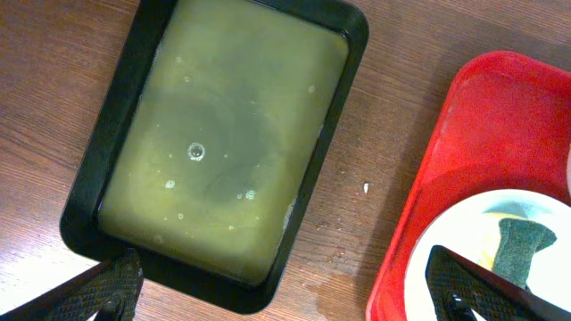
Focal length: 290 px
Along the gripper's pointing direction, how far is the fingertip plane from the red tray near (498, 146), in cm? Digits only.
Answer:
18.4
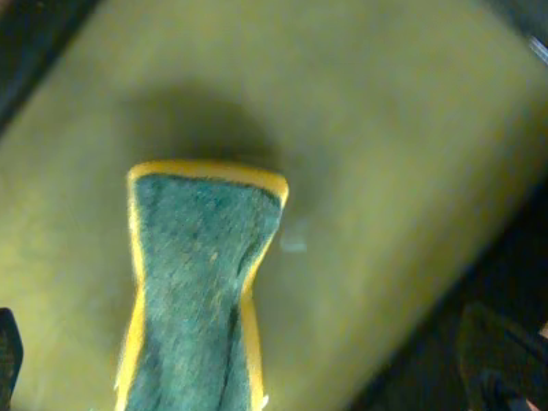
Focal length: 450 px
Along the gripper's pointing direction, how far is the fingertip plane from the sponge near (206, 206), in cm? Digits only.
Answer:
5.2
